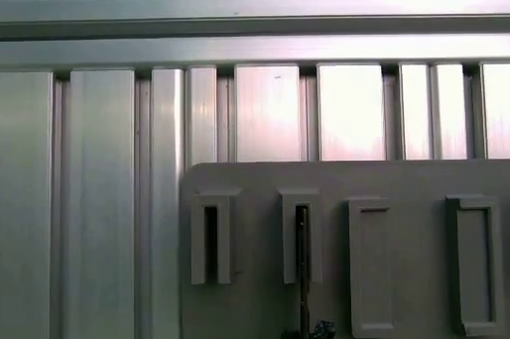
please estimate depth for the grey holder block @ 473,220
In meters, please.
~0.171m
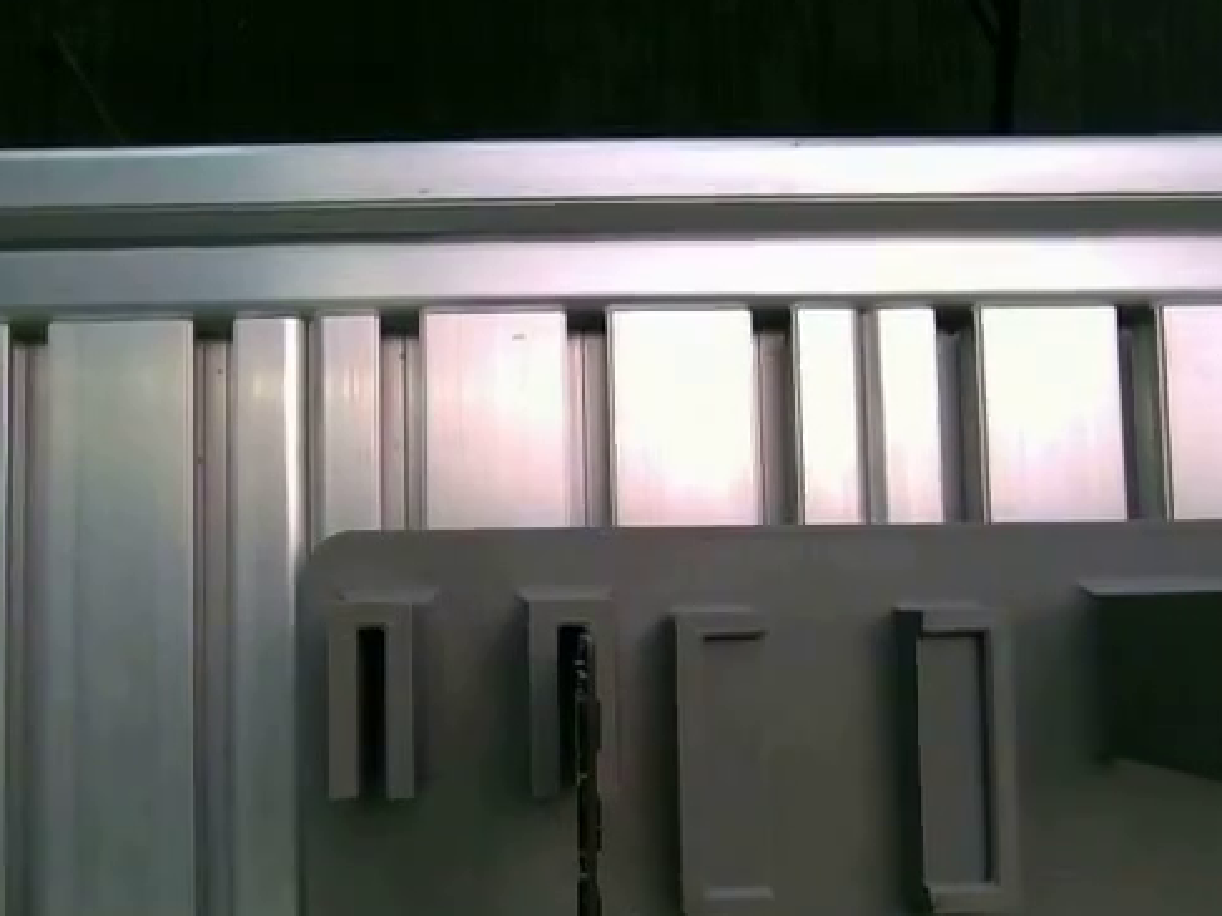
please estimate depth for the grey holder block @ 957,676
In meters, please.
~0.194m
